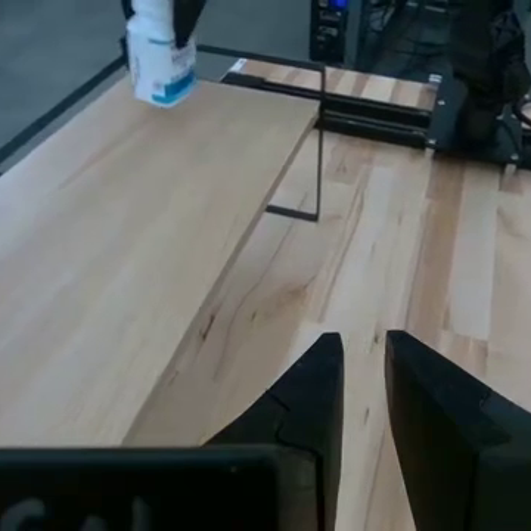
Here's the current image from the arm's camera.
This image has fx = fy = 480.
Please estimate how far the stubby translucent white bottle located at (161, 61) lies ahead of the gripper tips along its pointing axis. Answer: 291 mm.
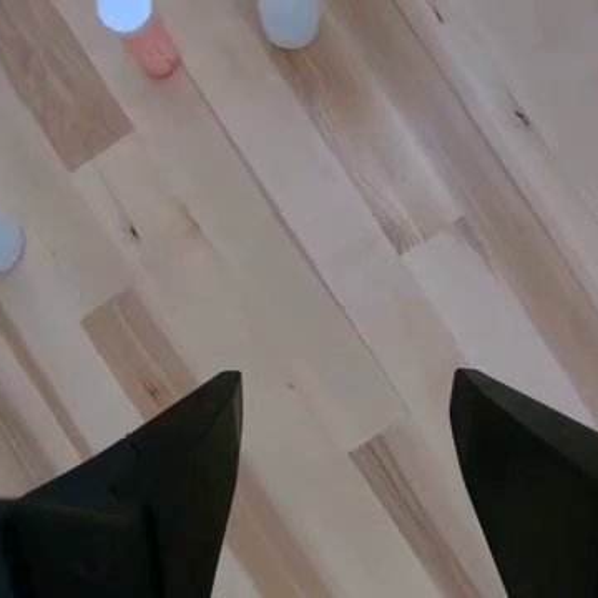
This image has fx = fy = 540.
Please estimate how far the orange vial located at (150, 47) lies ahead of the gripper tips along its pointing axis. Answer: 209 mm.
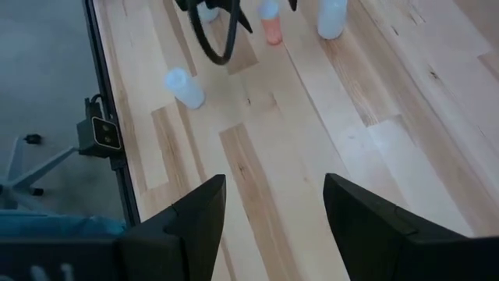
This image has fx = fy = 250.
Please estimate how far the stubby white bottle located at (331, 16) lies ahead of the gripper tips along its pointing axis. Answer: 246 mm.
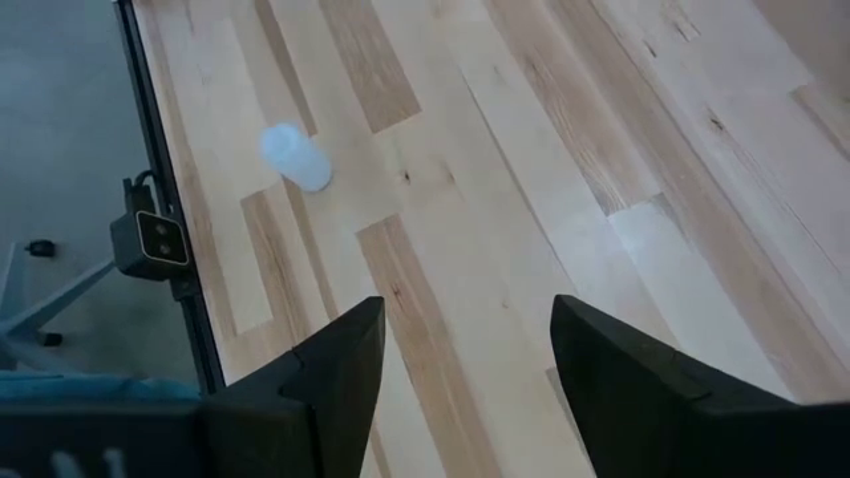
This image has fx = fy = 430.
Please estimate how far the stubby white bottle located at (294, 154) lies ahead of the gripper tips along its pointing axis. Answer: 217 mm.
